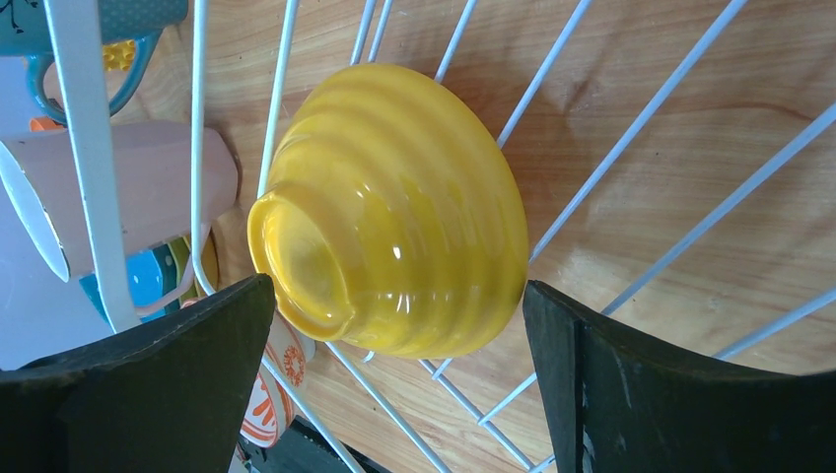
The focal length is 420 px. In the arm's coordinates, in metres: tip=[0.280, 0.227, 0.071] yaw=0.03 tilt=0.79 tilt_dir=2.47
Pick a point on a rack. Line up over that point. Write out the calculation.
Rack: pixel (77, 43)
Where the gripper would land: (396, 285)
Gap right in the image ≈ -0.057 m
Gap up in the image ≈ 0.080 m
Image right, in the arm's axes = (cos(yaw), sin(yaw)) = (cos(0.03), sin(0.03)) = (1.000, 0.030)
Image up, in the arm's axes = (-sin(yaw), cos(yaw)) = (-0.030, 1.000)
Move = gap right × image right + gap up × image up = -0.057 × (1.000, 0.030) + 0.080 × (-0.030, 1.000) = (-0.059, 0.078) m
New position = tip + move = (0.280, 0.227) + (-0.059, 0.078) = (0.221, 0.305) m
Distance to move = √((-0.059)² + 0.078²) = 0.098 m
Lined up before moving (within 0.02 m)? 0.098 ≥ 0.02, so no
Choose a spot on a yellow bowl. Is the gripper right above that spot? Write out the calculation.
Yellow bowl: pixel (387, 231)
Where the gripper would land: (396, 285)
Gap right in the image ≈ 0.008 m (measured parallel to the ground, though from here the point appears left of the landing spot)
Gap up in the image ≈ 0.027 m
Image right, in the arm's axes = (cos(yaw), sin(yaw)) = (cos(0.03), sin(0.03)) = (1.000, 0.030)
Image up, in the arm's axes = (-sin(yaw), cos(yaw)) = (-0.030, 1.000)
Move = gap right × image right + gap up × image up = 0.008 × (1.000, 0.030) + 0.027 × (-0.030, 1.000) = (0.007, 0.027) m
New position = tip + move = (0.280, 0.227) + (0.007, 0.027) = (0.287, 0.254) m
Distance to move = √(0.007² + 0.027²) = 0.028 m
Lined up (within 0.02 m)? 0.028 ≥ 0.02, so no
